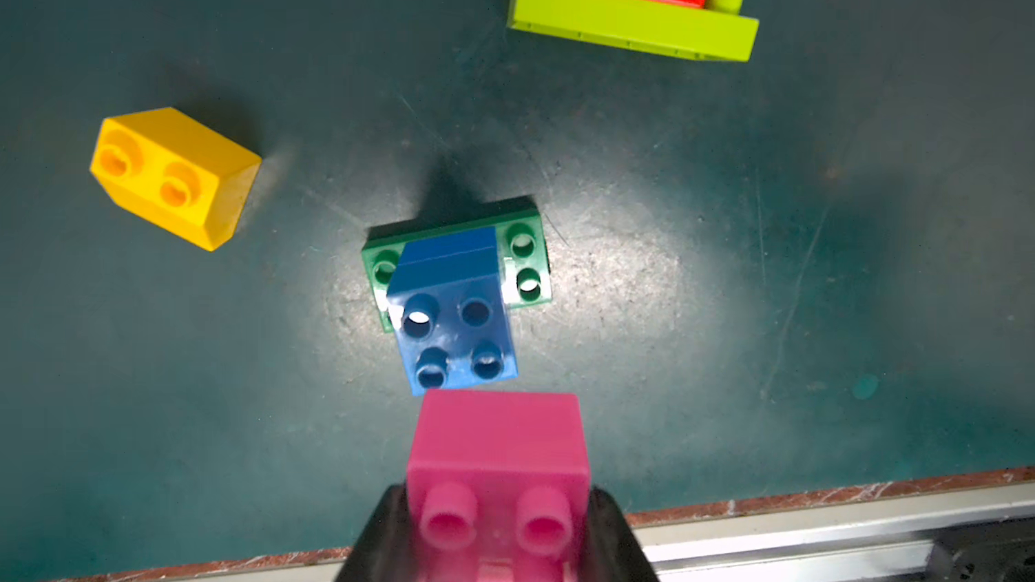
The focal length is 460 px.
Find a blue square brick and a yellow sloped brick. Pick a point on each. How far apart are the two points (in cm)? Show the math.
Blue square brick: at (454, 319), depth ≈ 13.3 cm
Yellow sloped brick: at (182, 178), depth ≈ 13.3 cm
Difference across the image ≈ 8.7 cm
Depth difference = 13.3 − 13.3 = 0.0 cm
Straight-line distance = √(difference across the image² + depth difference²) = √(8.7² + 0.0²) = 8.7 cm
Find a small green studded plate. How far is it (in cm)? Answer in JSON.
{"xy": [523, 255], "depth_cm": 16.0}
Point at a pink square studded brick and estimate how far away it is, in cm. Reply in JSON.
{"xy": [498, 449], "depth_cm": 8.0}
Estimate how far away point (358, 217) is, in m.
0.164
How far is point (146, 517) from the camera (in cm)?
20.9
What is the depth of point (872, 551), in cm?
22.7
